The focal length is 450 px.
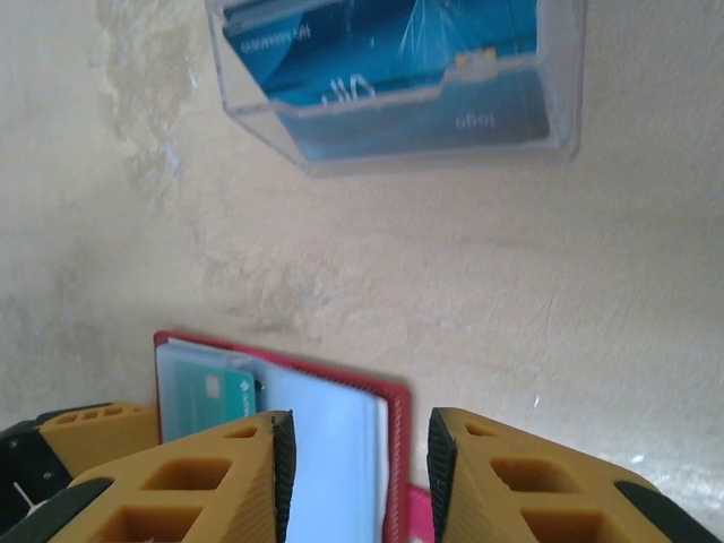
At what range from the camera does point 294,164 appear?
195 millimetres

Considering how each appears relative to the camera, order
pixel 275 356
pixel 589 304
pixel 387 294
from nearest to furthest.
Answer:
pixel 589 304 → pixel 387 294 → pixel 275 356

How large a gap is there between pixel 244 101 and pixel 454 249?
122 mm

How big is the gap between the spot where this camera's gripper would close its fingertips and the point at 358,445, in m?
0.098

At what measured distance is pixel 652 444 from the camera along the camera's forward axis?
0.133 meters

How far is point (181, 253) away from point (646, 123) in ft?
0.711

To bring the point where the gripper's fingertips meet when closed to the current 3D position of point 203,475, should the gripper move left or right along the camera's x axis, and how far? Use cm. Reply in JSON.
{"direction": "left", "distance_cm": 2.6}

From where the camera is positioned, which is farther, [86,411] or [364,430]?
[86,411]

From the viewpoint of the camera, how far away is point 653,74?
12.3cm

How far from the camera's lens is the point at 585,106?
0.436ft

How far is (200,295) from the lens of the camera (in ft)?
0.782

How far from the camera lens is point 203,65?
21.8cm

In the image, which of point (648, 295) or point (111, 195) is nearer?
point (648, 295)

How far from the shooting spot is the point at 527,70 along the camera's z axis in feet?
0.369

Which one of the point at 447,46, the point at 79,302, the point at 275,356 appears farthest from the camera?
the point at 79,302

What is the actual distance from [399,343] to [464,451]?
0.342 feet

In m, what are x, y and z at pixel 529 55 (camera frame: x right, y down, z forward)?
(0.042, -0.053, 0.109)

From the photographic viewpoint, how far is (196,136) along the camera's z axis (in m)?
0.227

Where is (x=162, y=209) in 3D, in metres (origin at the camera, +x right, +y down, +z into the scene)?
(-0.110, -0.033, 0.248)

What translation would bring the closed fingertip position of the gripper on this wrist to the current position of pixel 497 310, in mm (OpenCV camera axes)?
(47, -19, 60)

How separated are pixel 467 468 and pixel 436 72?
0.329 feet

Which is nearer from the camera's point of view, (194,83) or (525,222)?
(525,222)

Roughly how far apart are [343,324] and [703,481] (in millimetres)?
129

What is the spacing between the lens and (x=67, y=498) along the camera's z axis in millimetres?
60

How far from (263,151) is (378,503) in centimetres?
16.1

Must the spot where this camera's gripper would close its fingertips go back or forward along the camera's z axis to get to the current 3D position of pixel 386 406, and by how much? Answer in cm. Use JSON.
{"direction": "forward", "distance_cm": 8.2}

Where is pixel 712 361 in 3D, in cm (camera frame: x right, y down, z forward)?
(9.8, 2.6, 12.3)
